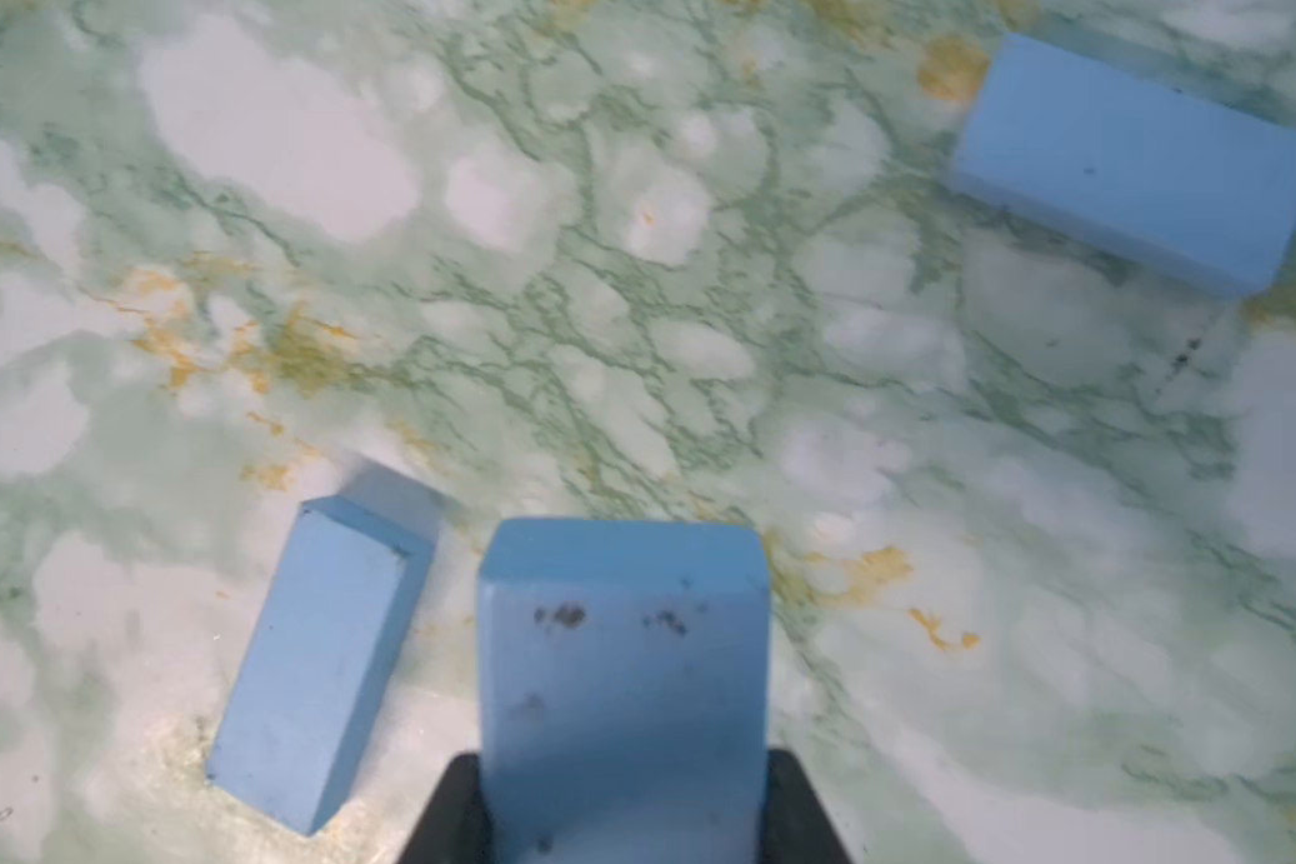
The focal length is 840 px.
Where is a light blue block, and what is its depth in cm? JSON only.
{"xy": [348, 582], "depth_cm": 17.8}
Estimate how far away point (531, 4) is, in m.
0.199
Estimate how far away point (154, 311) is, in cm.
20.9
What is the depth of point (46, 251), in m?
0.216
